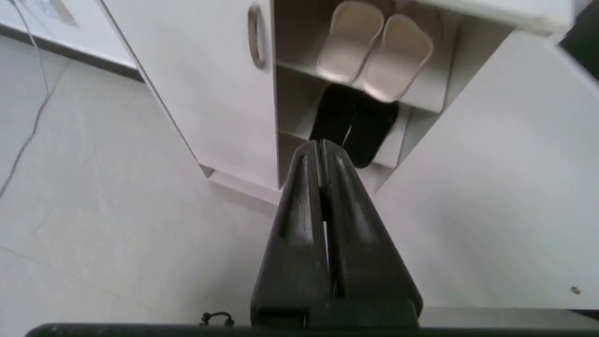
Between point (x=363, y=131) and point (x=57, y=243), the one lying at greater depth is point (x=57, y=243).
The range from the camera to point (x=126, y=160) is 107 centimeters.
The picture puts point (x=134, y=168) at a depth of 105 centimeters.
The picture puts point (x=87, y=158) at a depth of 107 centimeters.
Measured from the camera, point (x=46, y=92) is 115 centimeters away.
Measured point to point, point (x=57, y=243) and point (x=46, y=92) are 59 centimeters apart.
distance from point (x=87, y=158) to point (x=126, y=160) is roughly 14 centimeters
In this image, the depth of point (x=131, y=290) is roughly 90 centimeters.
